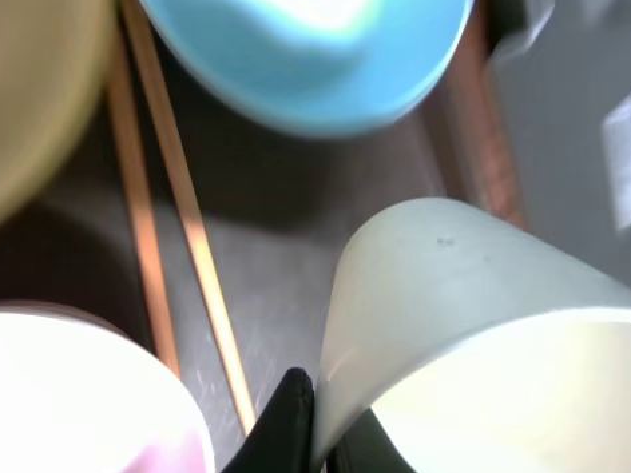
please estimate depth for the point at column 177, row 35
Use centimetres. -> 11.3 centimetres.
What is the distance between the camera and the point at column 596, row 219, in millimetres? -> 204 millimetres.
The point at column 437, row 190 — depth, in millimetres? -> 217 millimetres.
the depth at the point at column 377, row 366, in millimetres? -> 68 millimetres.
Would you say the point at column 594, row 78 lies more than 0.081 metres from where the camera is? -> Yes.
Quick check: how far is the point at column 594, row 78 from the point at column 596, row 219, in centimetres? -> 6.5 centimetres.
